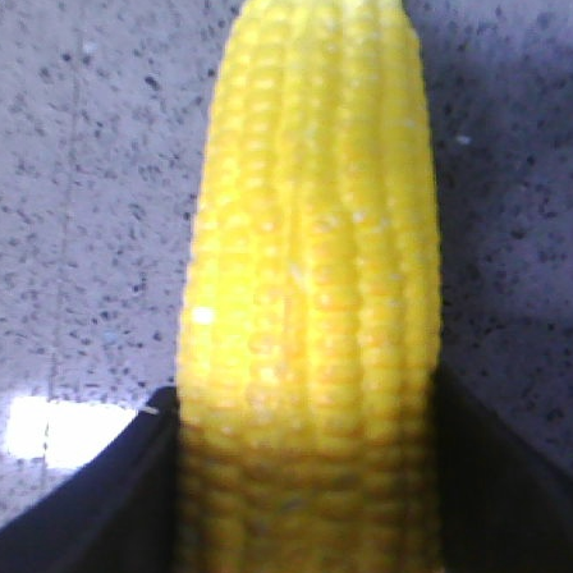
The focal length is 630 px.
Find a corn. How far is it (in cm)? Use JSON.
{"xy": [308, 349], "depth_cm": 9.5}
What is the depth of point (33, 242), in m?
0.156
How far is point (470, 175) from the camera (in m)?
0.148
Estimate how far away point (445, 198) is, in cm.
14.8
